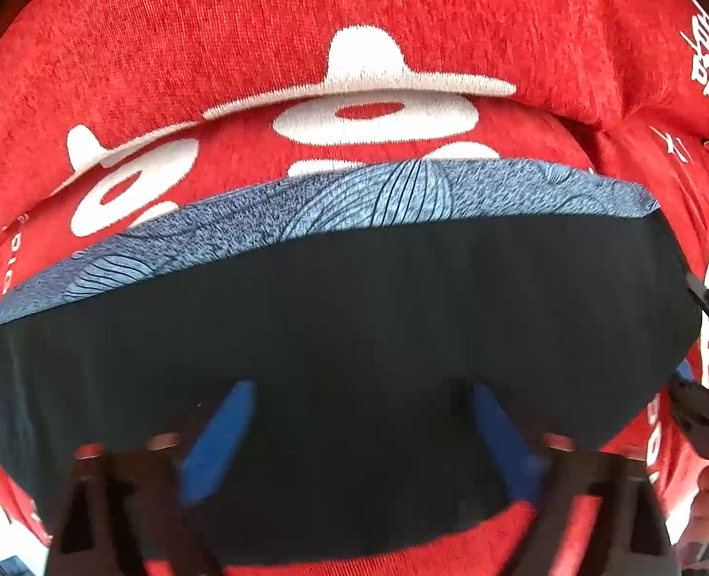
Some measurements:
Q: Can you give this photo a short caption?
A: A dark piece of cloth with a patterned blue band lies on red fabric printed with white shapes, with gripper jaws in the foreground.
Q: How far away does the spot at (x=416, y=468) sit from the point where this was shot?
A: ~9.2 cm
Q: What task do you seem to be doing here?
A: Handling or folding a garment
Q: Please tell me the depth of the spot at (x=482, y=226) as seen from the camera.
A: ~12.0 cm
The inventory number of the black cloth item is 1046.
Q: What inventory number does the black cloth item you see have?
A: The black cloth item's inventory number is 1046.
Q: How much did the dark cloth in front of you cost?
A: I can't tell from the photo
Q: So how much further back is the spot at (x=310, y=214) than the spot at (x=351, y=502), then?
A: ~3.3 cm
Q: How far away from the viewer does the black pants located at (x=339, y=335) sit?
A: ~10.8 cm
